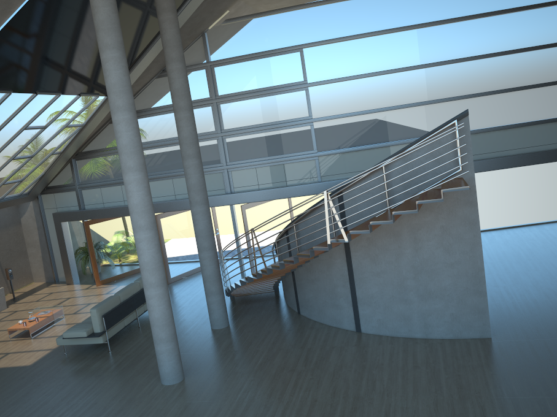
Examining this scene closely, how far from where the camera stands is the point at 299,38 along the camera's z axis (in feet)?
44.8

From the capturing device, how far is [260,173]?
14385mm

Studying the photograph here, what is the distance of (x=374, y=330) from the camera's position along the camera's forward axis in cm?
955

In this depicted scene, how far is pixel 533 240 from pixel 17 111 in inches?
496

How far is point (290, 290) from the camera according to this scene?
11.4 meters

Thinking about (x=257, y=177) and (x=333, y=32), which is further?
(x=257, y=177)

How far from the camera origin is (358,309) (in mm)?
9671

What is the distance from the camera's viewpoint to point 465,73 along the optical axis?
13.4 m

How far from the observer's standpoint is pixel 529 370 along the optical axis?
24.9ft

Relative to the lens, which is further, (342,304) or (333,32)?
(333,32)

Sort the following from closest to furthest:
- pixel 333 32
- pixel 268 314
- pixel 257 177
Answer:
pixel 268 314, pixel 333 32, pixel 257 177

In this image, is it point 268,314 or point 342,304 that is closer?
point 342,304

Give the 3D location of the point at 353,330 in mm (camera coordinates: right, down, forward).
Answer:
(1345, 2191, 9850)

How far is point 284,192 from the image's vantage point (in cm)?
1406

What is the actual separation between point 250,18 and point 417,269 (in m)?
8.11

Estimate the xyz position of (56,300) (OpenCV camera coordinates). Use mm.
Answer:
(-6184, 2578, 15096)

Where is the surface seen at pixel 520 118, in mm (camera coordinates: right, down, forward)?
(5963, -2235, 13529)

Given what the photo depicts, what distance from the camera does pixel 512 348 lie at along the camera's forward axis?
8.32 meters

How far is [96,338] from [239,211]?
16912 mm

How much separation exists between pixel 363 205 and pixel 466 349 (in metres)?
2.75

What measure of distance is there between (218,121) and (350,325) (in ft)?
22.7

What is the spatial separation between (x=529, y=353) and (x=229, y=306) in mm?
6360

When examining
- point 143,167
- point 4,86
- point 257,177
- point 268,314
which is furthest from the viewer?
point 257,177
